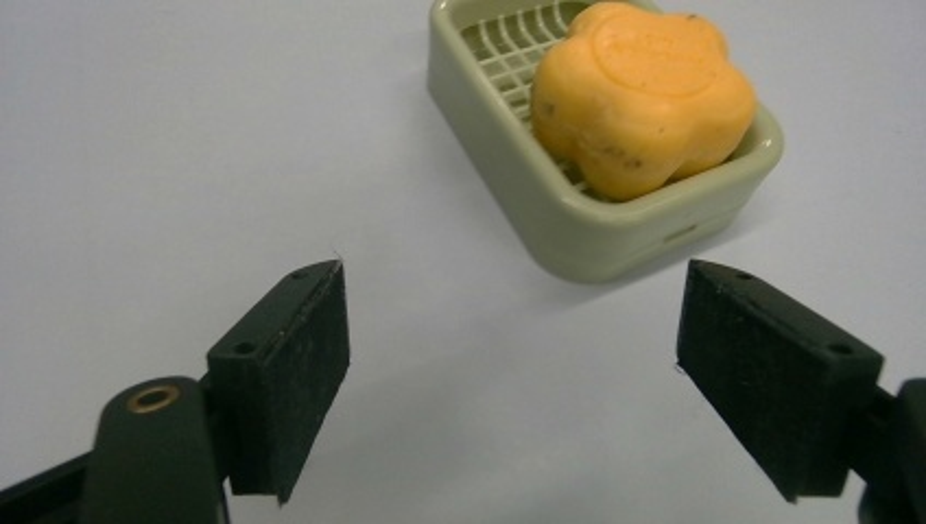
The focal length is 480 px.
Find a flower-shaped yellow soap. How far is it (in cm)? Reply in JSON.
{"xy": [645, 97], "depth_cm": 12.8}
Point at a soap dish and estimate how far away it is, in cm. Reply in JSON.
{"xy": [590, 236], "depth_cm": 13.8}
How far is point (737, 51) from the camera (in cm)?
22.2
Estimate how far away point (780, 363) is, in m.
0.069
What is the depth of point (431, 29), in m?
0.177
